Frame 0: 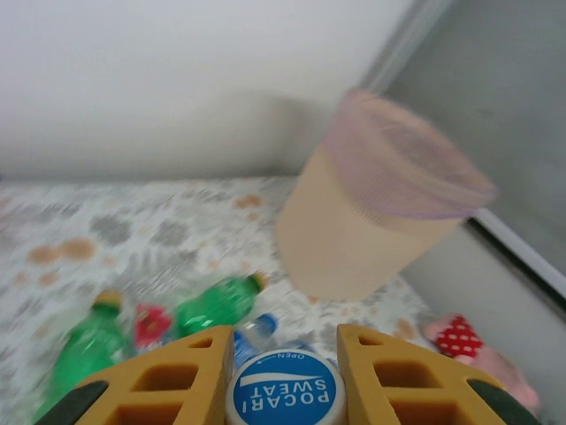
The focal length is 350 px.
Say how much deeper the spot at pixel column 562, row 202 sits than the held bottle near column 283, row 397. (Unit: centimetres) 60.3cm.
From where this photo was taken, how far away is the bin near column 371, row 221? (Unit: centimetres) 49.5cm.
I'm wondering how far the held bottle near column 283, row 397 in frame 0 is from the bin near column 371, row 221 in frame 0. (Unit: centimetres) 44.3cm.
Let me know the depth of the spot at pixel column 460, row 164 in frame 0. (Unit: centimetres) 61.2cm.
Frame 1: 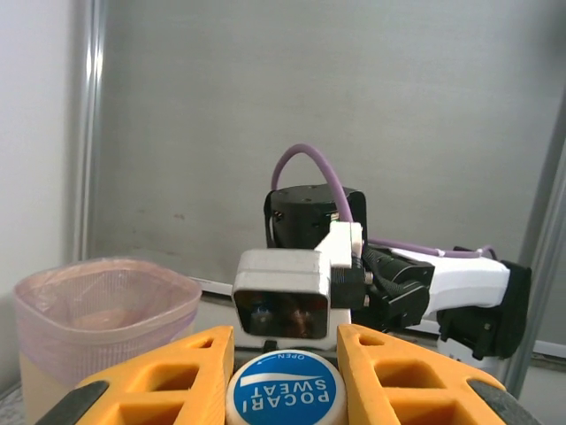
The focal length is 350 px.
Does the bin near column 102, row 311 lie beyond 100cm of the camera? Nope.
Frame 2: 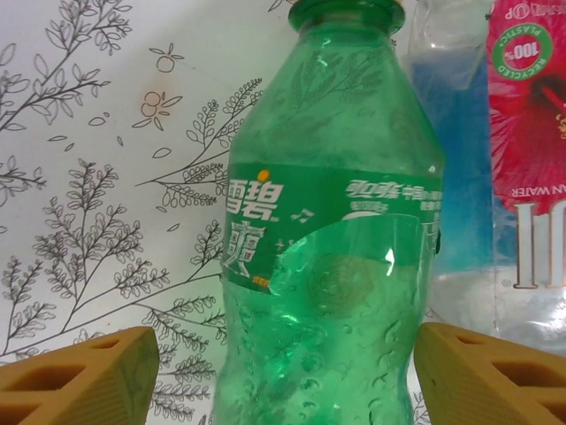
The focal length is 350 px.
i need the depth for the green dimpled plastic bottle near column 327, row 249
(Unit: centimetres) 7.8cm.
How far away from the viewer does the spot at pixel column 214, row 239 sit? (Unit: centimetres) 13.2cm.
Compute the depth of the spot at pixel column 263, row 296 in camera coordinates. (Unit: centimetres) 8.5cm.
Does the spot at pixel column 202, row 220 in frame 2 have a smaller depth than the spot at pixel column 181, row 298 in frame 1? Yep.
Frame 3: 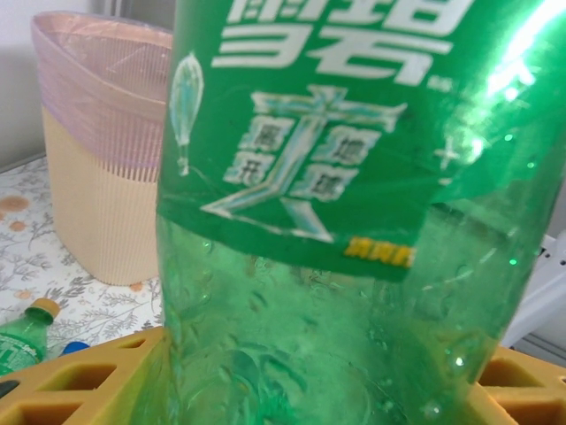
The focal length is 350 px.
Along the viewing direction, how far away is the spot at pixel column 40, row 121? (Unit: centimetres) 68.9cm.
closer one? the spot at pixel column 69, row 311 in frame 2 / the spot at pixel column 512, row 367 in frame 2 The spot at pixel column 512, row 367 in frame 2.
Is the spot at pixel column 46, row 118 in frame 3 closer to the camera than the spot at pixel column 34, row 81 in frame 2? Nope.
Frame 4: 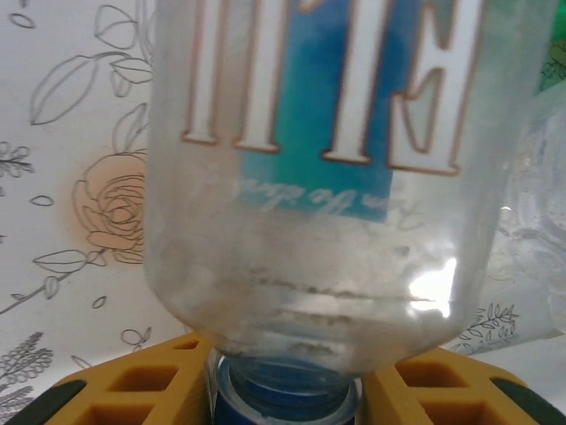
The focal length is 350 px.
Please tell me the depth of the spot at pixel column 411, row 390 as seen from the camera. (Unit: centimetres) 6.0cm.
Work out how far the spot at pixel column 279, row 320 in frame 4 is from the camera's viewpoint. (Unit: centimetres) 5.8cm.
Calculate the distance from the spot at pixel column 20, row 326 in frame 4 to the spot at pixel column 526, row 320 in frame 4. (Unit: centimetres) 16.7cm.
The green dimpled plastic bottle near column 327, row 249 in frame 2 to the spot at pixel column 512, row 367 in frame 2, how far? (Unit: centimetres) 4.4cm.
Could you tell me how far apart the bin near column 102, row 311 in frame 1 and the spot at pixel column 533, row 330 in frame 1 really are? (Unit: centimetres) 90.2cm.
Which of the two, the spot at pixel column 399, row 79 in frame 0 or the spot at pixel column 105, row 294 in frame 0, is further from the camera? The spot at pixel column 399, row 79 in frame 0.
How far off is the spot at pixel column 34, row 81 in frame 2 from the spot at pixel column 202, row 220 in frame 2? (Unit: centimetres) 7.2cm.
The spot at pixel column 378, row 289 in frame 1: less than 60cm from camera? Yep.
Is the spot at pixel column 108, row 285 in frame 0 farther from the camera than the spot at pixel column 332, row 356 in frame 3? Yep.
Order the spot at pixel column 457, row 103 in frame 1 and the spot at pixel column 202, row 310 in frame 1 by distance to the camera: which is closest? The spot at pixel column 457, row 103 in frame 1.
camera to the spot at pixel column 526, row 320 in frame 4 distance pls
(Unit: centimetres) 13.0cm.
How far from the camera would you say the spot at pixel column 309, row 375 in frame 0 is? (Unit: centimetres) 7.7cm.
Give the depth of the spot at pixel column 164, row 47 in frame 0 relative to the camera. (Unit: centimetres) 52.4cm.
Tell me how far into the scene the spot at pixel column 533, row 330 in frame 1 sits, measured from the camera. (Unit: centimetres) 74.1cm.
